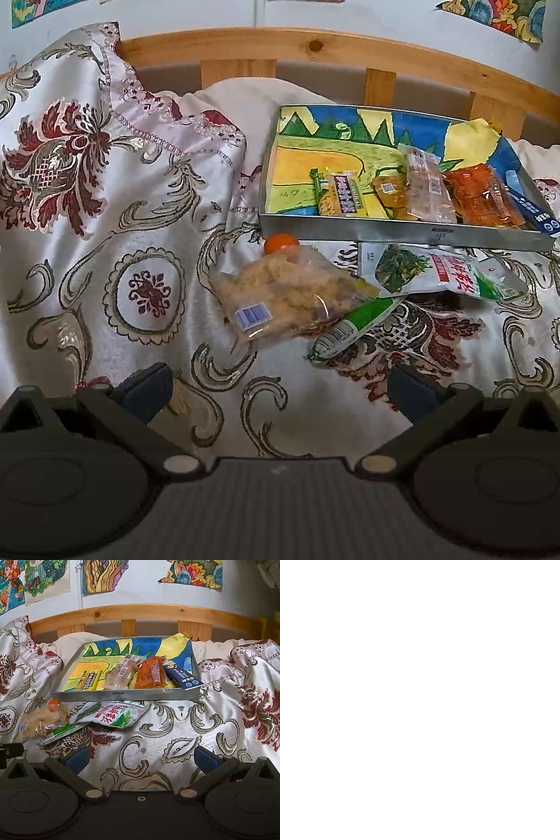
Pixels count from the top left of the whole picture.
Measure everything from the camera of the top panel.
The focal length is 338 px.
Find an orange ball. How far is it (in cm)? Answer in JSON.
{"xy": [280, 243], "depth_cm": 29.6}
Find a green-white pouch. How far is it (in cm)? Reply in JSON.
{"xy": [442, 271], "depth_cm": 26.0}
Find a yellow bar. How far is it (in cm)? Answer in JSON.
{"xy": [342, 193], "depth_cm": 35.4}
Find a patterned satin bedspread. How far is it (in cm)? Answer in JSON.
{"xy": [65, 223], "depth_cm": 23.6}
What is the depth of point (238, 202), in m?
0.371
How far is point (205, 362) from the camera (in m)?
0.219
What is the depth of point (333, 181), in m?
0.368
